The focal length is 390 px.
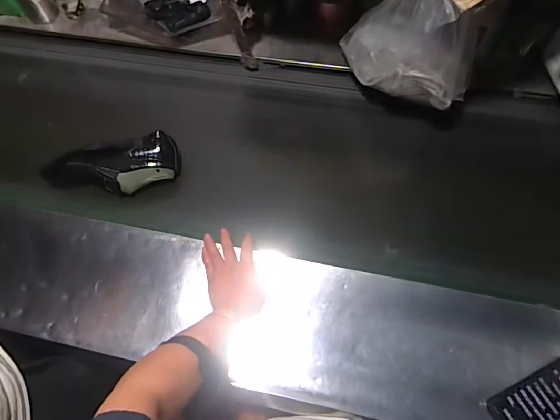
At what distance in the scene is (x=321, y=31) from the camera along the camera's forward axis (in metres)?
0.948

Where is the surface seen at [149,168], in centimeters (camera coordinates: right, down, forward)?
(-26.1, -8.1, 76.9)

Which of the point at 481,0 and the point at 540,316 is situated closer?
the point at 481,0

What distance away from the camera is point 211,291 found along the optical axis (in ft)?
2.120

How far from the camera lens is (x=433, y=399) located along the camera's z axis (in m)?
0.597

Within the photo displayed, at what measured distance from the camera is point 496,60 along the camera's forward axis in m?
0.871

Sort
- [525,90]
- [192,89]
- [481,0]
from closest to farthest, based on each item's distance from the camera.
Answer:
[481,0]
[525,90]
[192,89]

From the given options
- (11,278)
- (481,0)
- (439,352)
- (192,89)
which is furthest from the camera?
(192,89)

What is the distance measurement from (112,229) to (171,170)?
6.51 inches

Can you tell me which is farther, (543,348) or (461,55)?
(461,55)

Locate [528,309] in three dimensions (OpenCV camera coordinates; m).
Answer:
(0.412, 0.167, 0.651)

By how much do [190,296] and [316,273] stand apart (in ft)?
0.737

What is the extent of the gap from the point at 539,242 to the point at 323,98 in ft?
1.809

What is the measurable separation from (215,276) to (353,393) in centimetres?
28.8

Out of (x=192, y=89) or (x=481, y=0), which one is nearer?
(x=481, y=0)

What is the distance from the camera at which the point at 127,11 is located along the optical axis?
974 millimetres

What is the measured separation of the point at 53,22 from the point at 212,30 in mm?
435

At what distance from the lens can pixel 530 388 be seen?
0.597 metres

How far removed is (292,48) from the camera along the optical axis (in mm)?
952

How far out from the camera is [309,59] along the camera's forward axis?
93.2 centimetres

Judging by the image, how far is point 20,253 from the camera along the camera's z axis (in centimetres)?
71.8

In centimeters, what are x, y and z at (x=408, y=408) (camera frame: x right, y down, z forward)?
(19.6, 30.4, 59.0)

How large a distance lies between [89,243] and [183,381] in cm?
37.7
